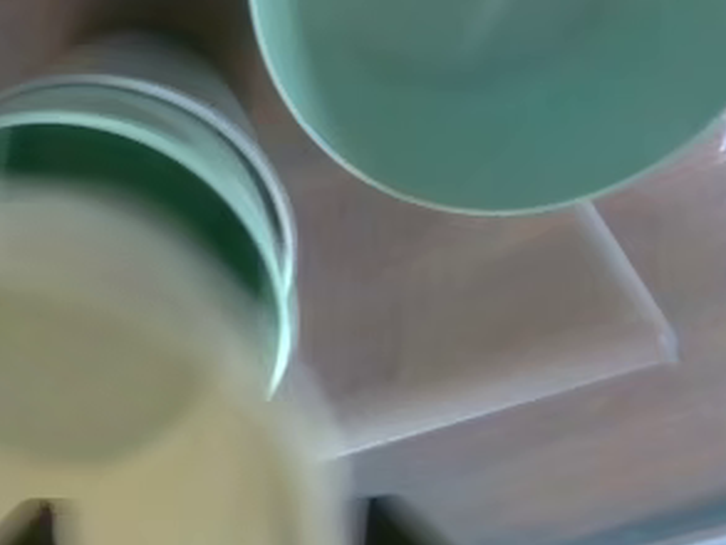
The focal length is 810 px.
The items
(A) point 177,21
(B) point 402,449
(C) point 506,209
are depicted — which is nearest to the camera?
(C) point 506,209

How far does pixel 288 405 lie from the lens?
0.975ft

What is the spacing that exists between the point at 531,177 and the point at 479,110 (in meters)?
0.031

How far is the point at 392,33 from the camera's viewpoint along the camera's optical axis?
230mm

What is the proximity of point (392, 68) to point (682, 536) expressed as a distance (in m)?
0.235

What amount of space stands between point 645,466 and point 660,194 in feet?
0.379

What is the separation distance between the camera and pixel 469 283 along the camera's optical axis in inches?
11.08

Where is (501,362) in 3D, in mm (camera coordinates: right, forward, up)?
(47, 299, -32)

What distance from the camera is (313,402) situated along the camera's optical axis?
298 millimetres

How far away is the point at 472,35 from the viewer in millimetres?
233

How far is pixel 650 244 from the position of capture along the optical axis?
283 mm

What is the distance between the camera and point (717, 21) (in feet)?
0.674

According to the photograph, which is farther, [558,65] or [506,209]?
[558,65]

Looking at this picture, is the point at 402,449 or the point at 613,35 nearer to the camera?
the point at 613,35

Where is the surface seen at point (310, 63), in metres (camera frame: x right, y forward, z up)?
(-0.014, 0.214, 0.056)

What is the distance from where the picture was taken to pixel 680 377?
31.2 cm

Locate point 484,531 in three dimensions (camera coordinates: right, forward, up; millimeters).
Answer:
(47, 340, -104)

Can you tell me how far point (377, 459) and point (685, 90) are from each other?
173mm

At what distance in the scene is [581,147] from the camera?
0.703 feet

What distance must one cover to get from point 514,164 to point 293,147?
70mm

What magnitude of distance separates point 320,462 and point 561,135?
0.519 feet

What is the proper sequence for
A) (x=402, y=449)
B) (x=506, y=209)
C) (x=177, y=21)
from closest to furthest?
(x=506, y=209) < (x=177, y=21) < (x=402, y=449)
